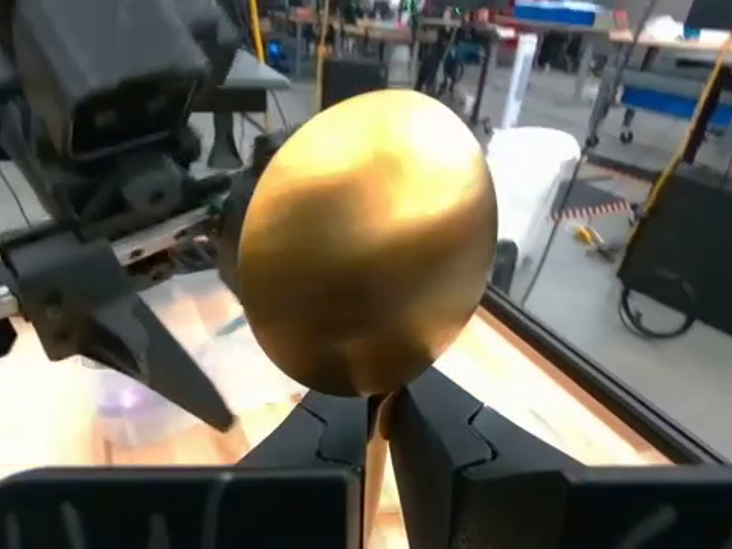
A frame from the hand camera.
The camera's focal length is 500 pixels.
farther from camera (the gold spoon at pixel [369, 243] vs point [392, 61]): point [392, 61]
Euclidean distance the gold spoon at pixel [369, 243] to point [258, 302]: 0.02 m
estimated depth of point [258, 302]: 0.07 m
